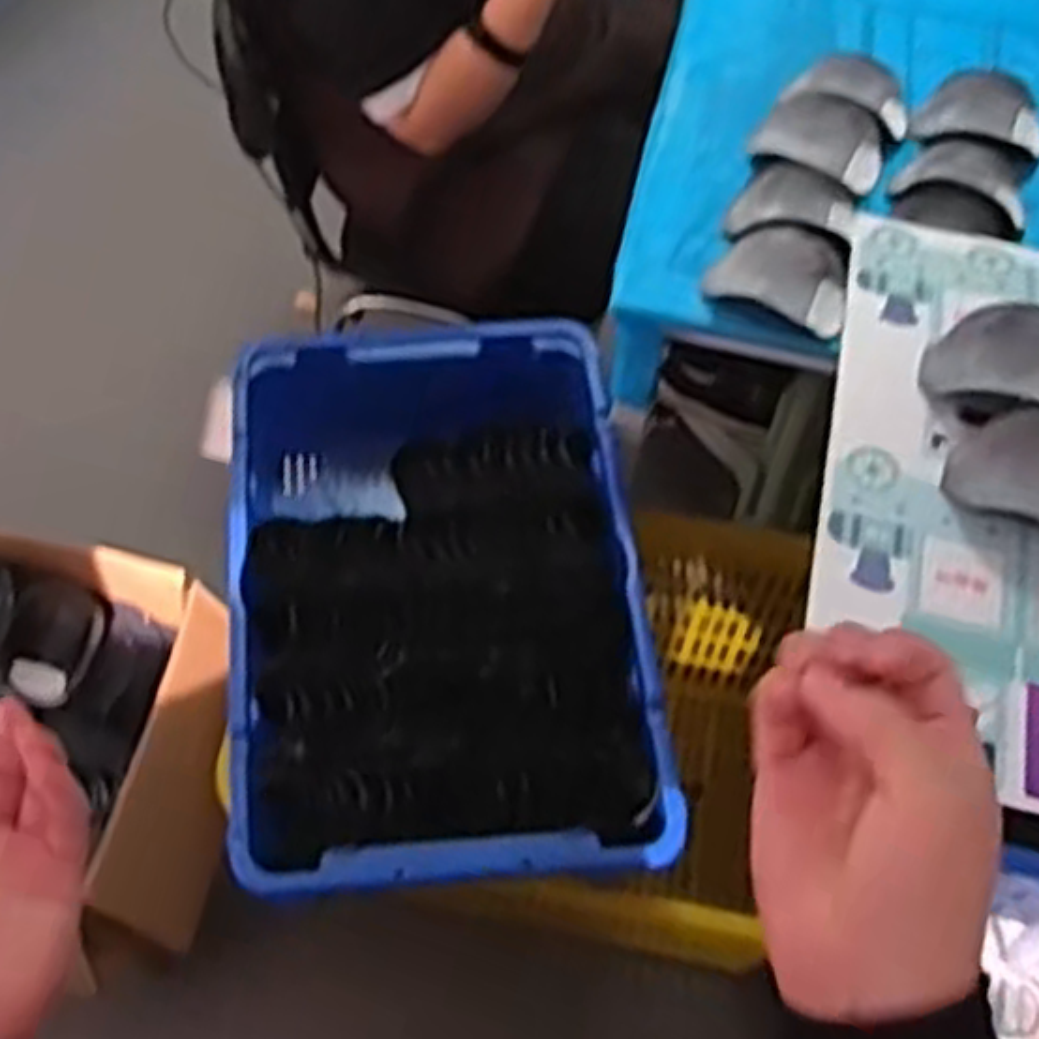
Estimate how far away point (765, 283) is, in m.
1.269
